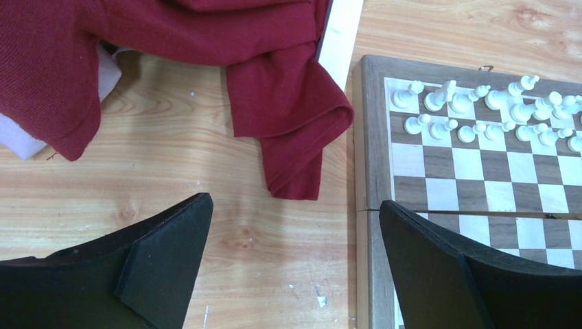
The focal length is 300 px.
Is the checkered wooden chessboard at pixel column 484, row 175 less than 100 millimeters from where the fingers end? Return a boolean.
false
